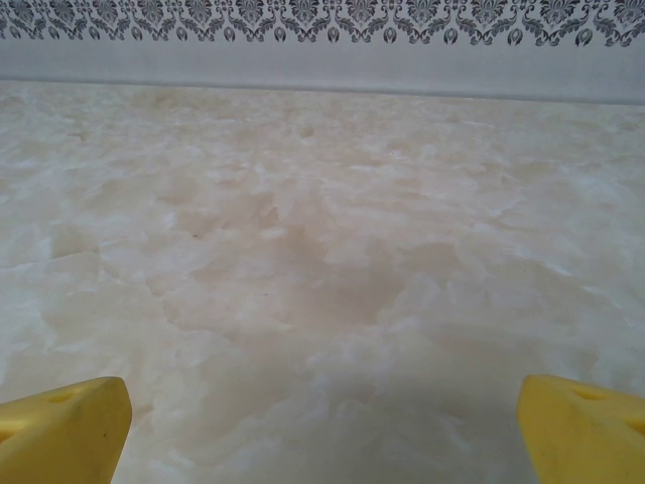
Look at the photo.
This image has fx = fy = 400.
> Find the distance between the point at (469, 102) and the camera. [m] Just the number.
0.379
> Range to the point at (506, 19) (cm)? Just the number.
36.7
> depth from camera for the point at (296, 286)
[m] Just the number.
0.234
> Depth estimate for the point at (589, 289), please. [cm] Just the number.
21.9
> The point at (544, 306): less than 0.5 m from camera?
Yep
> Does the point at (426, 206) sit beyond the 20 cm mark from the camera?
Yep
